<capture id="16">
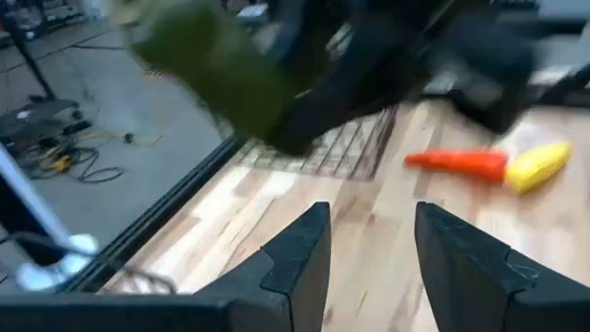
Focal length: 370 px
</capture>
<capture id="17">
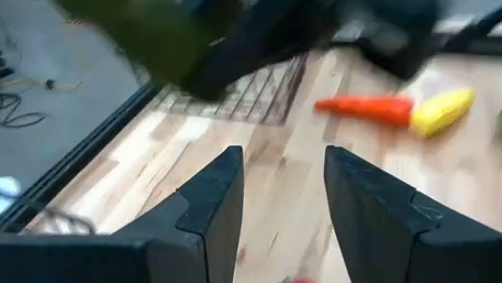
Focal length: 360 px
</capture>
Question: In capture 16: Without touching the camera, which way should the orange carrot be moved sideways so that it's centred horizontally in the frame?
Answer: Left

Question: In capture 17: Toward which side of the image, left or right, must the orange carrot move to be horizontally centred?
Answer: Left

